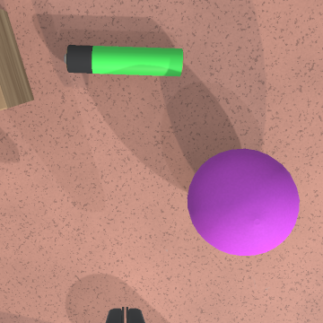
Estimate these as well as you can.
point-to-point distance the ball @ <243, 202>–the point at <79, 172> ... 7.1 cm
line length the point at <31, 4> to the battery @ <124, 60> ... 4.4 cm
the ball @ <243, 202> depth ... 13.2 cm
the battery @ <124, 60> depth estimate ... 14.6 cm
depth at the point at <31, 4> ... 14.9 cm
